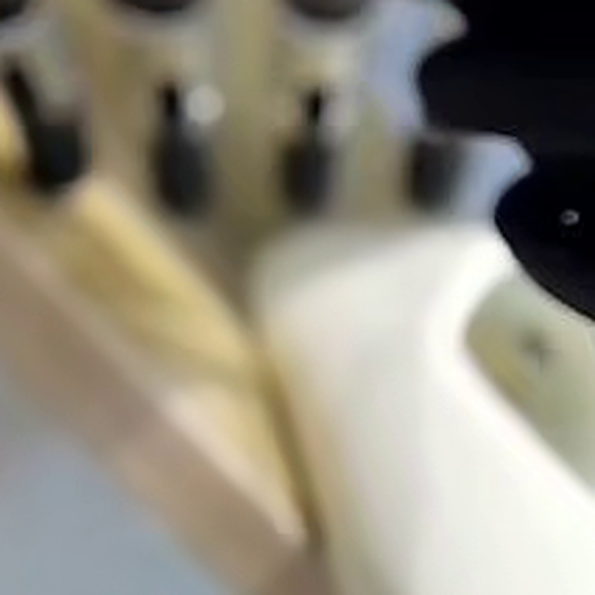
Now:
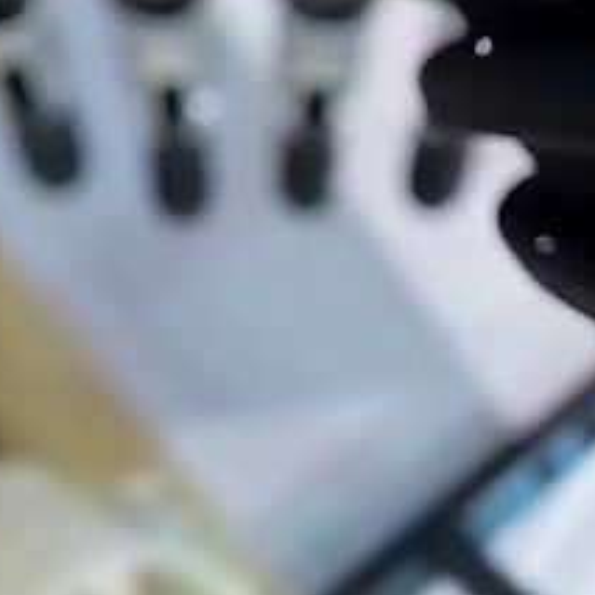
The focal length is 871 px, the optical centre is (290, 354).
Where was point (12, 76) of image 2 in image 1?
on the gripper
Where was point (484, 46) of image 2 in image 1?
on the gripper
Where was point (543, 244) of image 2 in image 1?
on the gripper
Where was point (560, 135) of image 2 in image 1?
on the gripper
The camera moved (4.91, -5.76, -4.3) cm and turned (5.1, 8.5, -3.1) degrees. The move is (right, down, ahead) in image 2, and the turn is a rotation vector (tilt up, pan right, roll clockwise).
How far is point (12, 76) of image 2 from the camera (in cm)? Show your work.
Match in image 1: it moves with the camera, so can't triangulate
Depth by eye ≈ 14.7 cm
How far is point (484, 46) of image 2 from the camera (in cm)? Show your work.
Match in image 1: it moves with the camera, so can't triangulate
Depth by eye ≈ 7.2 cm
